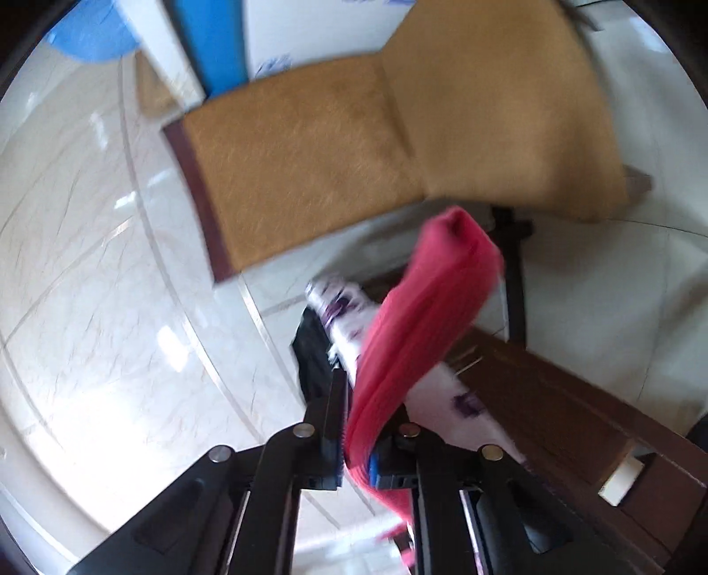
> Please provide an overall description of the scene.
A black gripper holds a bunched pinkish-red cloth above a room with a glossy, pale tiled floor. A tan upholstered chair stands nearby, with dark brown wooden furniture to one side. White fabric with purple markings and a black item lie beyond the gripper.
> Using depth, how far is the tan cushioned seat near <354, 151> from the point at <344, 310>? A rough figure will do. Write numbers in words.
thirty-seven centimetres
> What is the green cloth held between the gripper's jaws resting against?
The cloth held by the gripper is pinkish red, not green.
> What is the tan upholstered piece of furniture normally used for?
Sitting.
> Checking: how far is the point at <402, 234> from the point at <173, 476>? A rough figure will do. Write numbers in words.
one hundred twenty-two centimetres
> From the camera, how far is the tan cushioned seat near <354, 151>? A rough figure will do. Write numbers in words.
fifty-two centimetres
> Q: distance between the point at <163, 318> and the point at <333, 251>? A rough figure will do. Write numbers in words.
fifty-one centimetres
